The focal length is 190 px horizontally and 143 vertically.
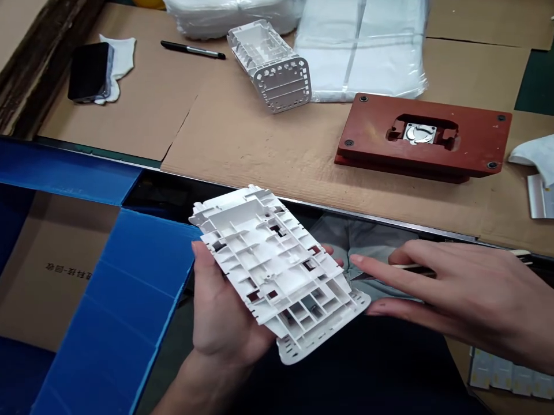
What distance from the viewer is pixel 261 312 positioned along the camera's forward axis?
0.144 metres

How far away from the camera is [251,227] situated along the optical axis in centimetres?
19.0

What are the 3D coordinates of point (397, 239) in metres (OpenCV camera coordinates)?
(0.232, 0.082, 0.324)

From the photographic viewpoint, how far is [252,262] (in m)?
0.171

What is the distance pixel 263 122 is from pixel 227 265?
31.8cm

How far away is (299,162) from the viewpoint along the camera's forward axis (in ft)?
1.033

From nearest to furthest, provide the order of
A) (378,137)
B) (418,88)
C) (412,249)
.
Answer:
1. (412,249)
2. (378,137)
3. (418,88)

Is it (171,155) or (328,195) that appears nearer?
(328,195)

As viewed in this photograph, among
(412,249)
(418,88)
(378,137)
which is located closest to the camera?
(412,249)

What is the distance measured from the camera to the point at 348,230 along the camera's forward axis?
1.319 ft

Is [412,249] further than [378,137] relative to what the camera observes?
No

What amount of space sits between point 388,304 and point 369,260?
43mm

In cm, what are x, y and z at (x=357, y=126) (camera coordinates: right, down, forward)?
(11.1, -14.7, 23.9)

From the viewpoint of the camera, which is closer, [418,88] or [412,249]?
[412,249]

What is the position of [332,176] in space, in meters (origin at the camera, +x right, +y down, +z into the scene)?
(0.093, -0.069, 0.299)

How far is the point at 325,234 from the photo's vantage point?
41.5 cm

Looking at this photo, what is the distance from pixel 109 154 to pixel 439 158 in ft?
1.782

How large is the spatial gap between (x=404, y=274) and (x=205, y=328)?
0.153 m

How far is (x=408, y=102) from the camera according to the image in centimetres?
22.6

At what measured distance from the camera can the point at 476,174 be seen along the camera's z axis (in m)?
0.208

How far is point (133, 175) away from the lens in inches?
16.68

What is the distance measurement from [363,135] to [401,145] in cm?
5.3

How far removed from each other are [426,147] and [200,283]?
0.317 meters
